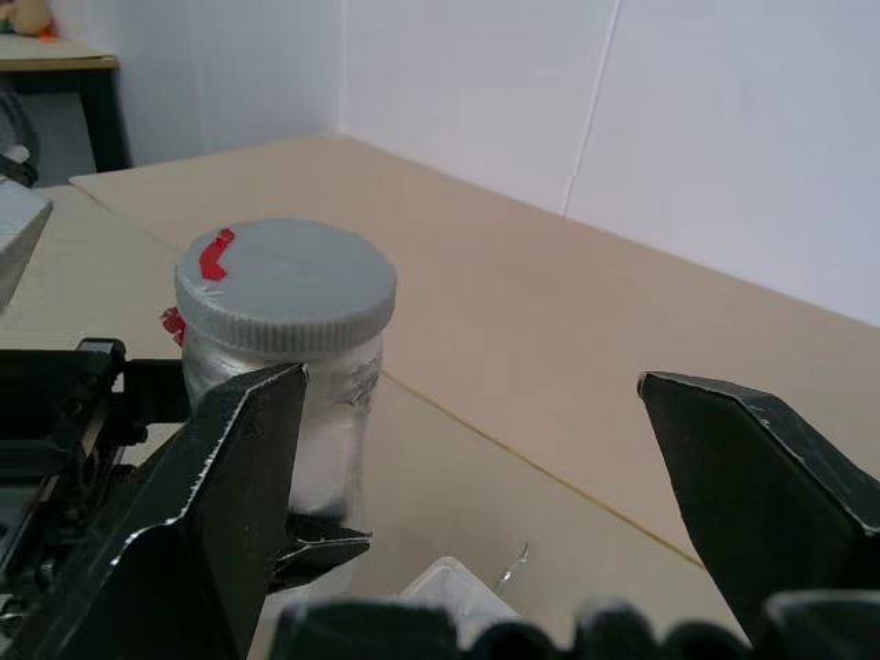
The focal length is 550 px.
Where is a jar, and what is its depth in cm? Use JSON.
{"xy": [272, 292], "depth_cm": 11.3}
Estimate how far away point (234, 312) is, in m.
0.105
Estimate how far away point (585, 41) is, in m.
0.595
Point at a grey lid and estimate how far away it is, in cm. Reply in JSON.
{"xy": [307, 288], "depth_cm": 11.6}
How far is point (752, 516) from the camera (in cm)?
7.1
